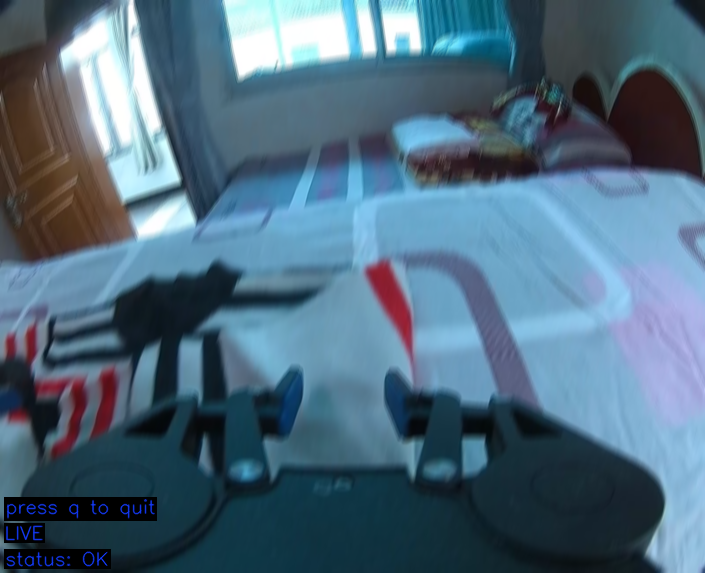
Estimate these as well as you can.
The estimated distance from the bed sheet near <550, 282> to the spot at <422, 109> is 168.1 cm.
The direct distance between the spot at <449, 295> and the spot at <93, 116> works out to 432.6 cm.
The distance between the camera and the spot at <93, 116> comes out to 247.9 cm.
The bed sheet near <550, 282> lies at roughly 24.7 cm from the camera.
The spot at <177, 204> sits 287.9 cm from the camera.
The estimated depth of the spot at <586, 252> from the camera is 26.7 cm.
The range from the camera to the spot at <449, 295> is 25.6 cm.
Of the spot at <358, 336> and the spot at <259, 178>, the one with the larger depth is the spot at <259, 178>.
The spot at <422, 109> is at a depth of 154.1 cm.
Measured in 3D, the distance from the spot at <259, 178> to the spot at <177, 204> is 199.3 cm.
